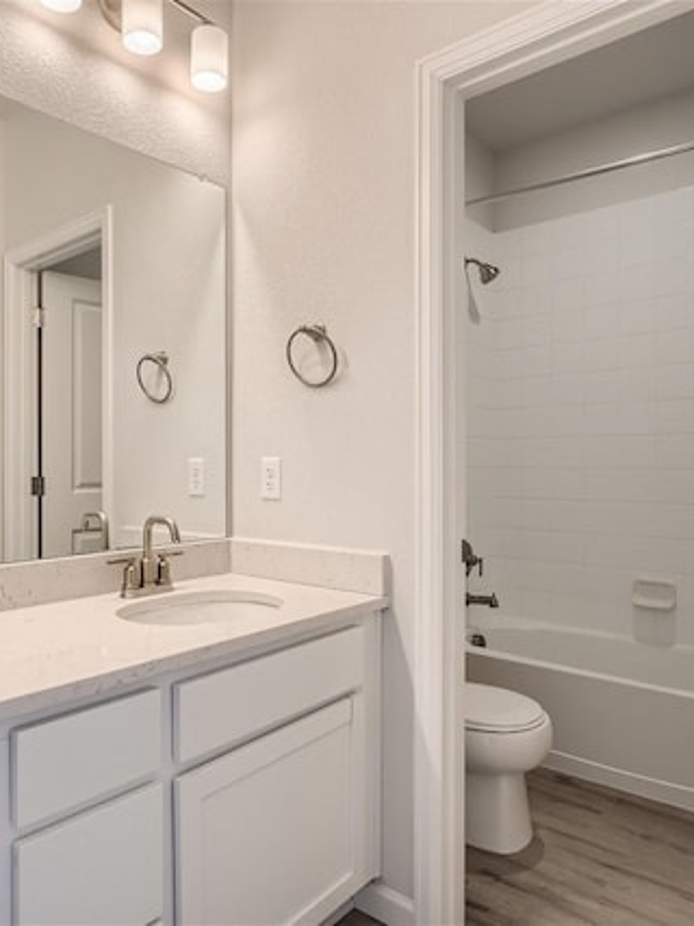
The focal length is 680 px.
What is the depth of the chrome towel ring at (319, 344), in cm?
184.9
